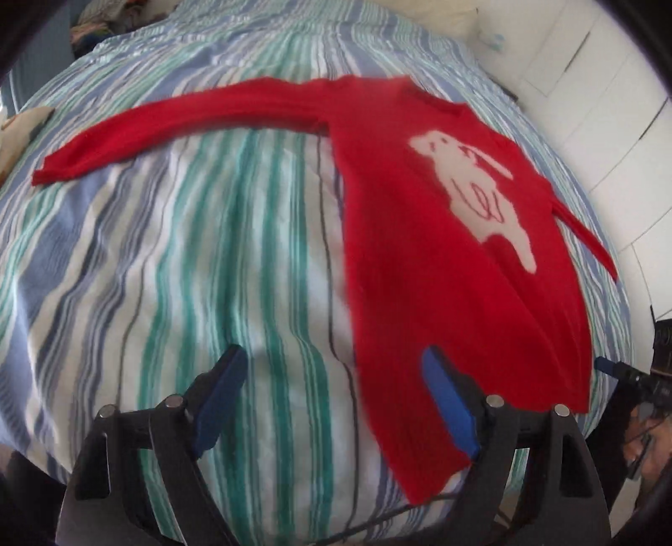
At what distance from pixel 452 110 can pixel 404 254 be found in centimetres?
35.8

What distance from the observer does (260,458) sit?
0.10 meters

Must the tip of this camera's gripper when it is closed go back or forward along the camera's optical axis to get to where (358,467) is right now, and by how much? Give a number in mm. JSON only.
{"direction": "back", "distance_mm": 27}

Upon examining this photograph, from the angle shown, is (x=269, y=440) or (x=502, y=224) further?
(x=502, y=224)

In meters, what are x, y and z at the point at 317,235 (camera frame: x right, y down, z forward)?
(-0.011, -0.028, 0.168)

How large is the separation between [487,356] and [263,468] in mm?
150

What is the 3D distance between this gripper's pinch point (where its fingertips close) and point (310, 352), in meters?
0.01

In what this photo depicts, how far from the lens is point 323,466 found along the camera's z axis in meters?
0.10

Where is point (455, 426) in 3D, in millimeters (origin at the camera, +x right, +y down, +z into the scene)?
(41, 50, 71)

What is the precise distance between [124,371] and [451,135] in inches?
16.82

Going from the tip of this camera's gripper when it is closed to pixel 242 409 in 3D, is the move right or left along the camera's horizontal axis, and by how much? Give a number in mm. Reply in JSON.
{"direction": "left", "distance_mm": 43}

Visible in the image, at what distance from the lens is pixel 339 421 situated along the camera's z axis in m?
0.11

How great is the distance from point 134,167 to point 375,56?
1.907 ft

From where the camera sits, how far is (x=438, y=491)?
0.338 feet

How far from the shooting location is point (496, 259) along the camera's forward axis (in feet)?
0.67

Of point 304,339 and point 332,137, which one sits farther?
point 332,137

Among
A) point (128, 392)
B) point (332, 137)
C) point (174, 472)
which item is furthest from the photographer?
point (332, 137)

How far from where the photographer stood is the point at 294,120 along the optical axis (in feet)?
0.71

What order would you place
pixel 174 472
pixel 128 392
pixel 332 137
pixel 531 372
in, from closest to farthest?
pixel 174 472 → pixel 128 392 → pixel 531 372 → pixel 332 137

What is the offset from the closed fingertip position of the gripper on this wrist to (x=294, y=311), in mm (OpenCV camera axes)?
(-22, -16, 12)

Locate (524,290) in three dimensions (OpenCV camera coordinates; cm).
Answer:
(17.9, 1.1, 19.7)

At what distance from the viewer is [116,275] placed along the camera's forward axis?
0.400 feet

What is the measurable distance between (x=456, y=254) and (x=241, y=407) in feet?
0.56

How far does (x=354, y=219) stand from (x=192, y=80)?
1.025 ft

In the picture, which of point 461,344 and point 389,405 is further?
point 461,344

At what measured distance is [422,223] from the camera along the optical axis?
7.35 inches

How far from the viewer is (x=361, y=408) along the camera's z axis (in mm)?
120
